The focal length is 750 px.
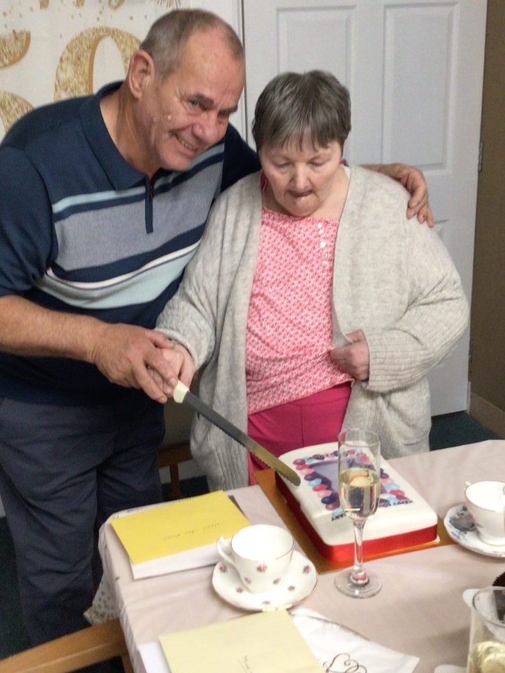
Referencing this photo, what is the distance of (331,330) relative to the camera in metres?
1.57

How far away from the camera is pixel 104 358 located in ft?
4.49

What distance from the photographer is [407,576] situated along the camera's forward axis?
1078 millimetres

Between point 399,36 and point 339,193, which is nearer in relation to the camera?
point 339,193

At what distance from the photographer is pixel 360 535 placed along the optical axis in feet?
3.40

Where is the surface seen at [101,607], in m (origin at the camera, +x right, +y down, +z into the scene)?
(-0.25, 0.45, 1.25)

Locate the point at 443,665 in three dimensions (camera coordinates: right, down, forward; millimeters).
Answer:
(225, 387, 909)

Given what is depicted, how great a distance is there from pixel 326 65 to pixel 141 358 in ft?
5.78

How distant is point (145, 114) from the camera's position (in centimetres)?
139

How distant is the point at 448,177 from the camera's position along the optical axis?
2980mm

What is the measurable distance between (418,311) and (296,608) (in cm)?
75

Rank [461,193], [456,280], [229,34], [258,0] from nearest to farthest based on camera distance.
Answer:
[229,34]
[456,280]
[258,0]
[461,193]

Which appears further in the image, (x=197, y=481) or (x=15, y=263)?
(x=197, y=481)

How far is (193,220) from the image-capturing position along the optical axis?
5.28ft

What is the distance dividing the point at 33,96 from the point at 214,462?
135 cm

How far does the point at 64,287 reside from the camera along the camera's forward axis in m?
1.49

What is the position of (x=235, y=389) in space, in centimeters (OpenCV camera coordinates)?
(-4, 11, 158)

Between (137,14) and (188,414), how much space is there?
1408 mm

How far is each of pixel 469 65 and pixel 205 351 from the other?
6.36 ft

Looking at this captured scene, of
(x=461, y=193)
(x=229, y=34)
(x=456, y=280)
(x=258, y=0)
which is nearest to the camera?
(x=229, y=34)

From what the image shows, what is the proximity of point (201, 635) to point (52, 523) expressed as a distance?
823mm

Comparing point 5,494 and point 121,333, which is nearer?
point 121,333

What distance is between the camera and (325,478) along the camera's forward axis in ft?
4.07
